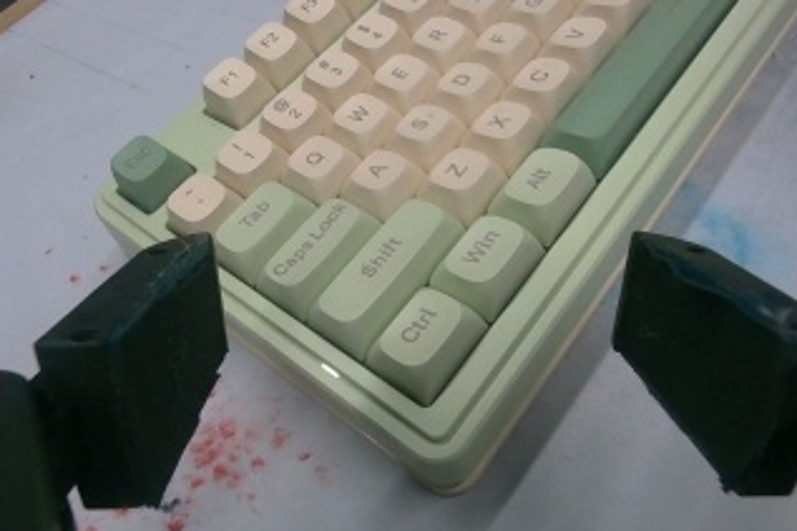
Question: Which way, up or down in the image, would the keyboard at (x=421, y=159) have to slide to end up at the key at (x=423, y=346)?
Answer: down

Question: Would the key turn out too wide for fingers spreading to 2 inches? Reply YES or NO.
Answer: NO

